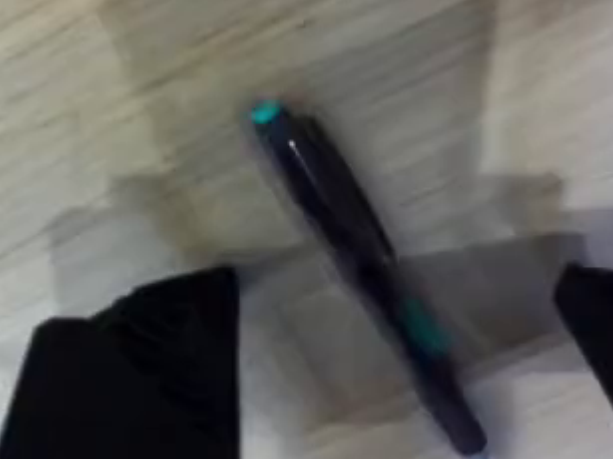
Give me the depth of the pen at (370, 276). Give it in cm. A rough figure will do.
20 cm.
How far does the spot at pixel (378, 32) lie from the point of view of this shot (cm)? A rough figure will do.
18 cm.
Find the distance between the spot at pixel (548, 134) and the camera. Give it in cm. A rough figure will do.
20 cm.
distance camera the spot at pixel (174, 112)
Give it in cm. A rough figure will do.
18 cm.
What's the camera depth reading for the spot at pixel (330, 218) (cm)? A rough figure will do.
19 cm.
Distance of the spot at pixel (466, 178) from the lens (cm)? A rough figure will do.
20 cm.
The spot at pixel (64, 268) is how far from the camera (cm)? A rough figure will do.
20 cm.
Along the viewing direction, how far away is the spot at pixel (424, 180) (cm)? A rough figure will do.
20 cm.
